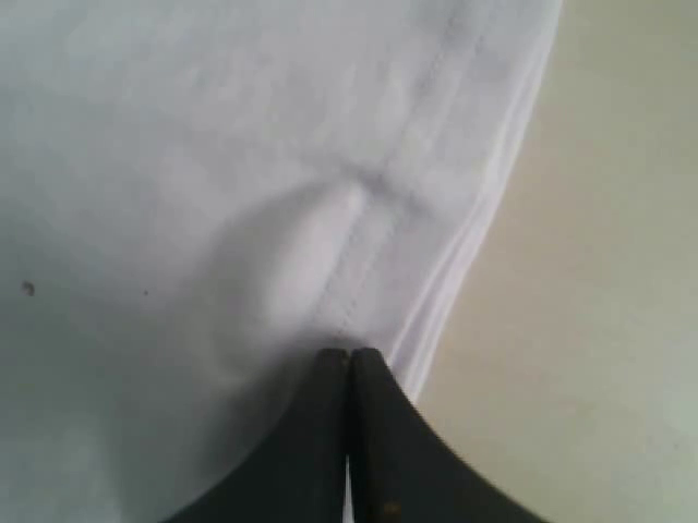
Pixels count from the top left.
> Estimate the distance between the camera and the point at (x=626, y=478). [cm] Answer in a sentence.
Looking through the camera, the point at (x=626, y=478) is about 13.5 cm away.
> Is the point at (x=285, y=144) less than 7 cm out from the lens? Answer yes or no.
no
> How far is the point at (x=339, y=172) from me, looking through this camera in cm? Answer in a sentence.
The picture puts the point at (x=339, y=172) at a depth of 11.6 cm.
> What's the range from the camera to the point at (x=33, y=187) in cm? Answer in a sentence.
From the lens, the point at (x=33, y=187) is about 11.5 cm away.
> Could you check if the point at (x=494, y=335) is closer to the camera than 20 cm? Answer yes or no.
yes
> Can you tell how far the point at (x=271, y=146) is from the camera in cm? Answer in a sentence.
The z-distance from the camera to the point at (x=271, y=146) is 11.6 cm.
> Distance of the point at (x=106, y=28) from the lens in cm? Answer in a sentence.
Measured from the camera, the point at (x=106, y=28) is 12.3 cm away.
